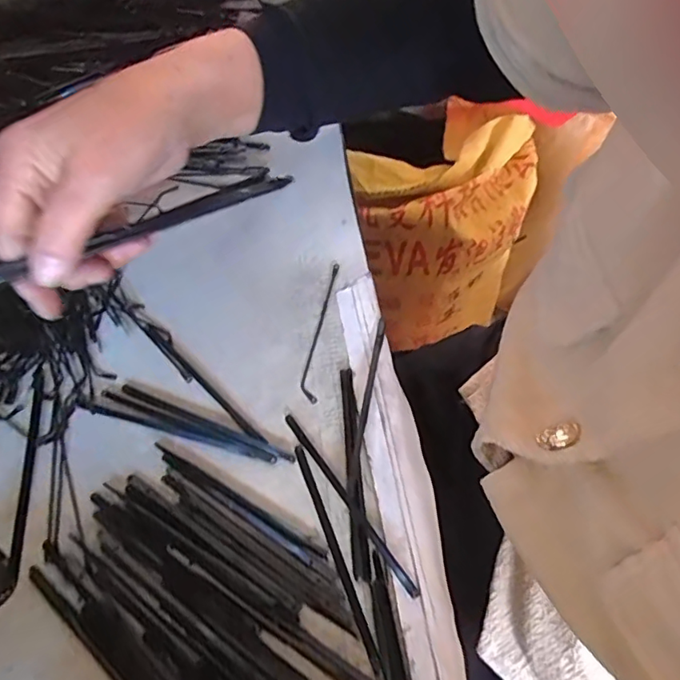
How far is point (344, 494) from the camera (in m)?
0.24
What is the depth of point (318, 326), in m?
0.29
